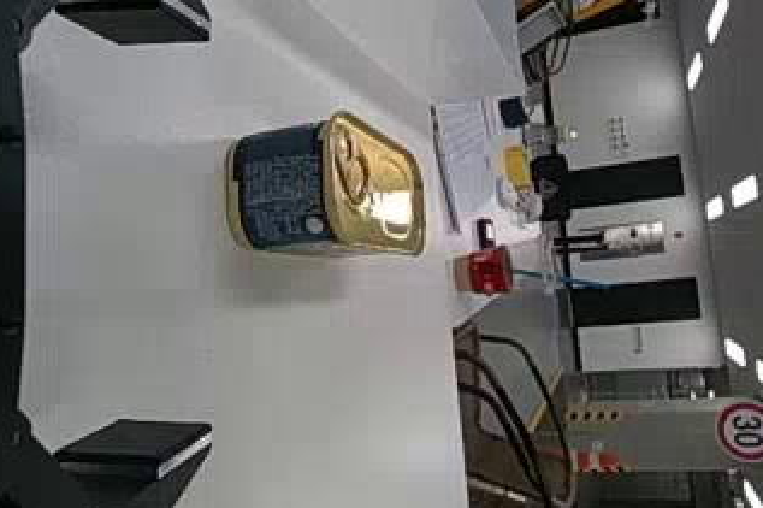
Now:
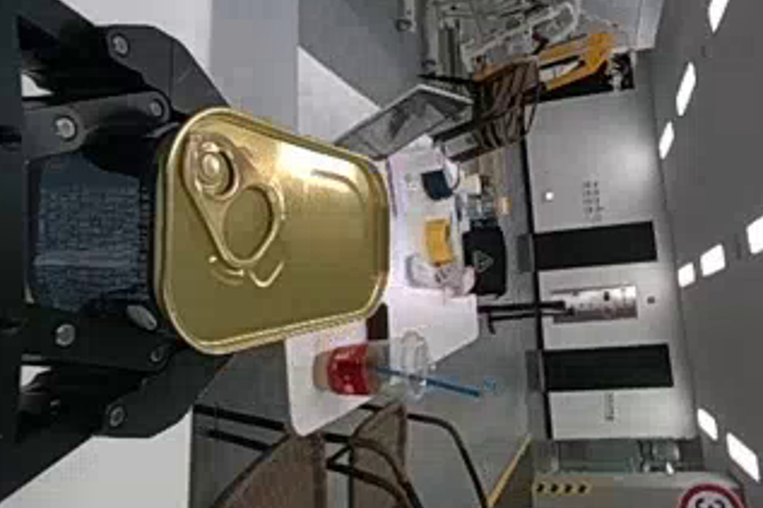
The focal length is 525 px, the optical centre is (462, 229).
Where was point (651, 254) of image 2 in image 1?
[678, 188]
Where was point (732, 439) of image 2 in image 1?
[762, 365]
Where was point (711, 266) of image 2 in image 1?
[742, 197]
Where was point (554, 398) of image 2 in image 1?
[583, 333]
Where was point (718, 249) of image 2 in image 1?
[750, 179]
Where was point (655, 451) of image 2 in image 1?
[681, 381]
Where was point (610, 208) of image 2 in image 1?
[635, 144]
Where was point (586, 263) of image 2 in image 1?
[613, 201]
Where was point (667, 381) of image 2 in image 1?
[695, 314]
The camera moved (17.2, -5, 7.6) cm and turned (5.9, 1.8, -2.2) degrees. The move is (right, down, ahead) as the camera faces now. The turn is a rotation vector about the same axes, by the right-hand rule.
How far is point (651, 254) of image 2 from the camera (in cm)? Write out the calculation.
Same point in image 1: (678, 188)
Lens distortion: small
Without the rotation = (678, 188) rotated by (-5.9, -1.8, 2.2) degrees = (659, 250)
Parallax in x = 659 - 651 = 8 px, too small to triangulate
Estimated depth: about 818.9 cm
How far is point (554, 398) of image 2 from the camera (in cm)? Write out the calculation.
Same point in image 1: (583, 333)
Lens distortion: small
Without the rotation = (583, 333) rotated by (-5.9, -1.8, 2.2) degrees = (564, 394)
Parallax in x = 564 - 554 = 10 px
Pixels from centre = 564 - 462 = 102 px
Depth = (focal length * move right - pixels from centre * move ahead) / parallax = (525 * 17.2 - 102 * 7.6) / 10 = (9030 - 775.2) / 10 = 8254.8 / 10 = 825.5 cm
